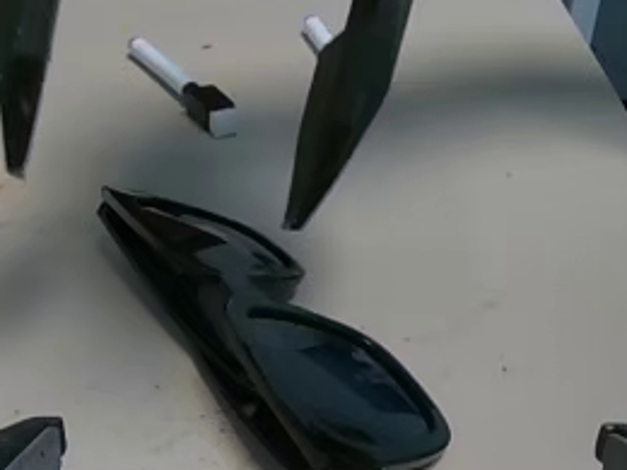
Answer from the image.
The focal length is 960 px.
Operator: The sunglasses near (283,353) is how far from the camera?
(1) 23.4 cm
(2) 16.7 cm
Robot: 1
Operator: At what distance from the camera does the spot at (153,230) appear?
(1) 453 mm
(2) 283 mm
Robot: 2
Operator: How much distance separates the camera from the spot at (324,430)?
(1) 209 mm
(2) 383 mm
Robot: 1
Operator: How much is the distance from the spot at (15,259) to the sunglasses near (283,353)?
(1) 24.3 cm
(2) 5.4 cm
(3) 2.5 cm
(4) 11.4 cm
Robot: 4
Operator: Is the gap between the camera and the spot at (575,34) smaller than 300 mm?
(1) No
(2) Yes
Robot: 1
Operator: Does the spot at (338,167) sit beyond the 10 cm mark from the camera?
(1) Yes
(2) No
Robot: 1
